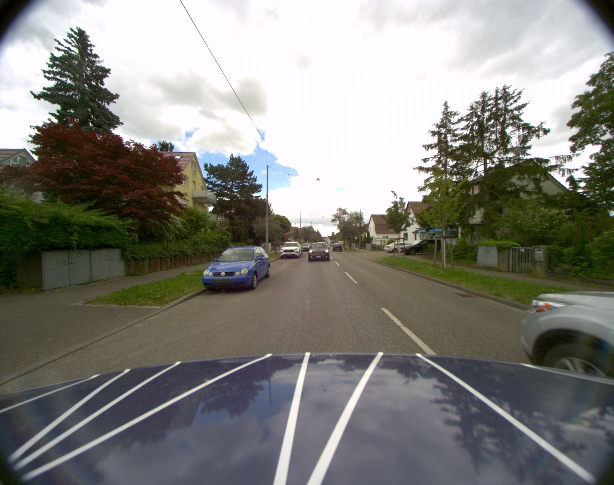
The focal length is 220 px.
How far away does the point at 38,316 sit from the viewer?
4892mm

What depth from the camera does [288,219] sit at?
56833 millimetres

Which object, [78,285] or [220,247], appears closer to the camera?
[78,285]

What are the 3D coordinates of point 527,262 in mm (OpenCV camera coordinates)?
(10891, 867, 10697)

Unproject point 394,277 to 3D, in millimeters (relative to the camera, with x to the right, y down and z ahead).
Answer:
(4156, 1600, 10436)

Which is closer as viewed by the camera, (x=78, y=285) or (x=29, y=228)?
(x=29, y=228)

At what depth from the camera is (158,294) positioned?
6749 mm

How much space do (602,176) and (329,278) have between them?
78.3ft

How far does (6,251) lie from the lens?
587 centimetres

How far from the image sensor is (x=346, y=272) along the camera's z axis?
11.9m

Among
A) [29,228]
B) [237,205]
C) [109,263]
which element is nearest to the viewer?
[29,228]

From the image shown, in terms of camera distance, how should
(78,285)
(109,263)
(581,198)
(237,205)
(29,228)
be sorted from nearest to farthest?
(29,228) < (78,285) < (109,263) < (581,198) < (237,205)

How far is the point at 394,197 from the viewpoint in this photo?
1664 centimetres

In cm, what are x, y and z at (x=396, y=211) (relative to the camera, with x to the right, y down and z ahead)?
(669, -256, 1642)

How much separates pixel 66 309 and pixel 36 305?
107 cm

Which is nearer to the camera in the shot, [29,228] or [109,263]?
[29,228]

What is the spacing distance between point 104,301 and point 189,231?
13.5m

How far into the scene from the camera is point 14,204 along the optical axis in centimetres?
626

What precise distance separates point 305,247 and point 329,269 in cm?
2623

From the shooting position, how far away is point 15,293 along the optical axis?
6457mm

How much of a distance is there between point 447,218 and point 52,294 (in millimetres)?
15540

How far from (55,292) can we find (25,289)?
0.62m

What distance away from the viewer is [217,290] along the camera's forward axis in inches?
257
